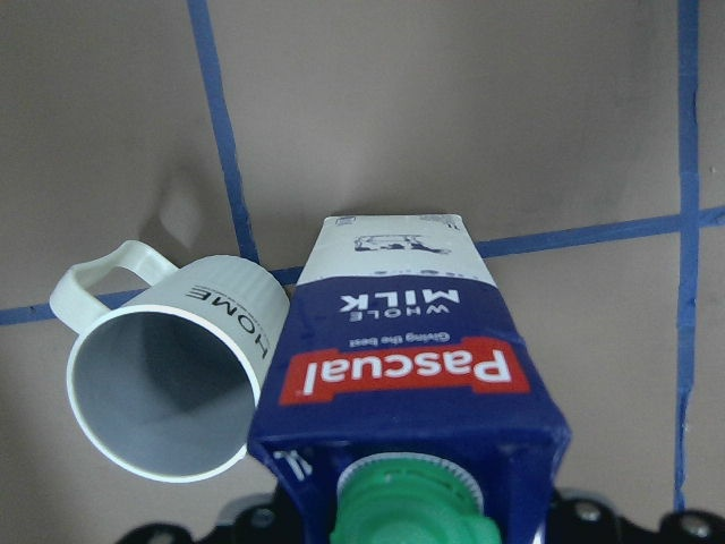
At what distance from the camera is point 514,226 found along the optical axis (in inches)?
11.40

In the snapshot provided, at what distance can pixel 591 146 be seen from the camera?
0.277 m

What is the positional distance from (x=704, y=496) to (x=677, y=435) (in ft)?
0.167

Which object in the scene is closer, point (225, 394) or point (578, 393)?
point (225, 394)

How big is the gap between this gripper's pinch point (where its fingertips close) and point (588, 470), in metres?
0.225

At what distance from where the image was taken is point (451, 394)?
0.122m

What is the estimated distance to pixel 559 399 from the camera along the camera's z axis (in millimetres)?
318

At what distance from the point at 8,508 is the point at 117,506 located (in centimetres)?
7.7

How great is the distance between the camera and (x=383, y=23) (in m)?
0.264

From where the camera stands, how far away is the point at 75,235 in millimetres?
300

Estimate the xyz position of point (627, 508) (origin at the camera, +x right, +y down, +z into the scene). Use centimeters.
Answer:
(16.9, 15.2, 33.8)

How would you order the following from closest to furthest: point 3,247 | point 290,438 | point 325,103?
1. point 290,438
2. point 325,103
3. point 3,247

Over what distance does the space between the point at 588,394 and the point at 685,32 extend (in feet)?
0.665

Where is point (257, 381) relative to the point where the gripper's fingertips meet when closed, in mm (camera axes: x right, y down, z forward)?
(-56, -13, 55)

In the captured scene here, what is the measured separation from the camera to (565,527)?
105mm

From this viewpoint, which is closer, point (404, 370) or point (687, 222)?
point (404, 370)

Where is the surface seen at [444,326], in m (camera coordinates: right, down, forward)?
(0.023, 0.016, 0.150)

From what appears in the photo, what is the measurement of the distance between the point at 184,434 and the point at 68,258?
0.129 meters

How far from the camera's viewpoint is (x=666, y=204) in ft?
0.930

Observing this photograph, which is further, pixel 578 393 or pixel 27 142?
pixel 578 393

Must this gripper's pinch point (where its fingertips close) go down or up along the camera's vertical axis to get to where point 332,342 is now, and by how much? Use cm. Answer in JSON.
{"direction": "up", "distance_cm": 3.8}

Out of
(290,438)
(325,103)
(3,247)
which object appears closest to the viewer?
(290,438)

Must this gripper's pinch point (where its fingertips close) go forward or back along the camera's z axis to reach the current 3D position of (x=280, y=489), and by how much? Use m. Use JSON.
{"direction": "back", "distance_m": 0.037}

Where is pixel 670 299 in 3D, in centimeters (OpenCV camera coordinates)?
(17.3, 1.6, 29.8)

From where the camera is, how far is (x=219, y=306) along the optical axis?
0.741 ft

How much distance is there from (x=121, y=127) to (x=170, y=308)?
0.128 m

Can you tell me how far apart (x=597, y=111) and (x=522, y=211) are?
62 millimetres
